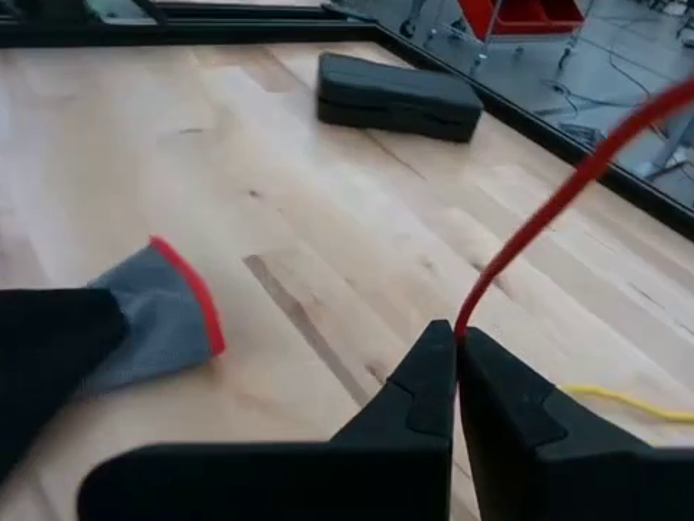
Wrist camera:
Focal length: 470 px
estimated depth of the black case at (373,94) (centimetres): 42.6
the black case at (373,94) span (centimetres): 15.6
